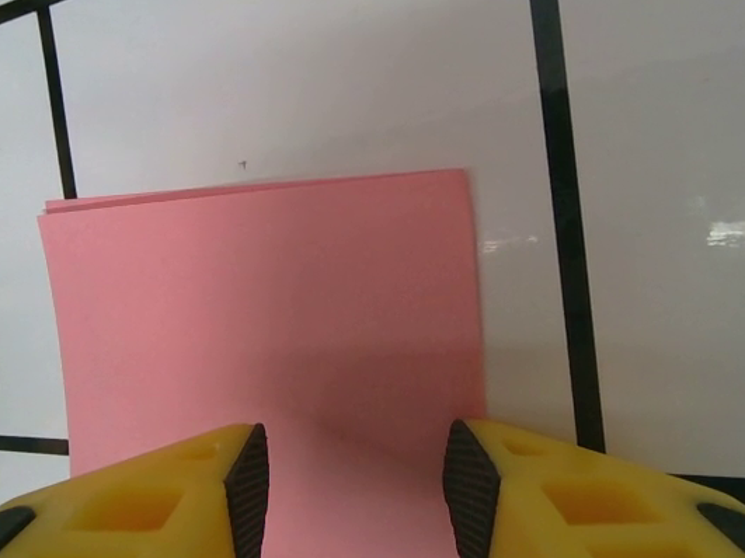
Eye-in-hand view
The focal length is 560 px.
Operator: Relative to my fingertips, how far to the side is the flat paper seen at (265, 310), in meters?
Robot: For the fingers to line up with the flat paper seen at (265, 310), the hand should shift 0.018 meters to the left.
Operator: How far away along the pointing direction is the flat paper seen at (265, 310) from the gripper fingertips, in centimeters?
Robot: The along-axis distance from the fingertips to the flat paper seen at (265, 310) works out to 2.0 centimeters.
